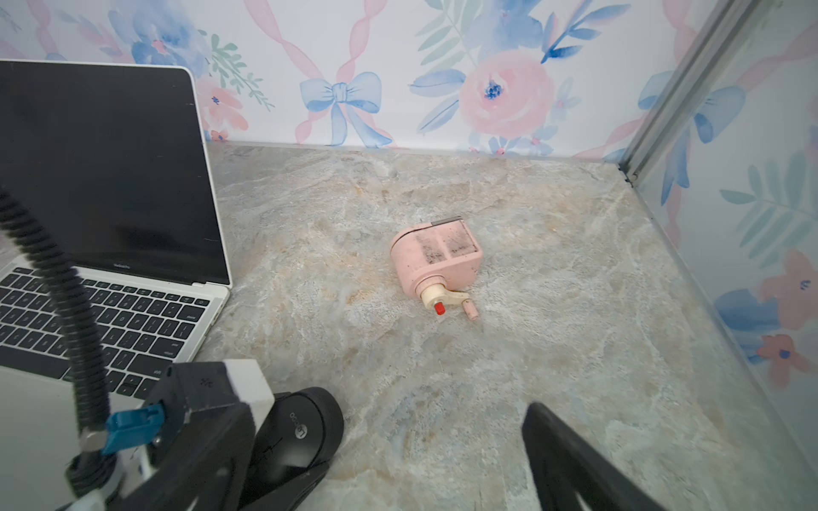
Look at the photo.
- If a conveyor moved the pink pencil sharpener at (436, 260) sideways until it reached the gripper, would it carry the pink pencil sharpener at (436, 260) left or right in the camera image?
- left
- From the camera's viewpoint, would 'go left of the pink pencil sharpener at (436, 260)' be a good hint for finding the black oval mouse at (306, 423)?
- yes
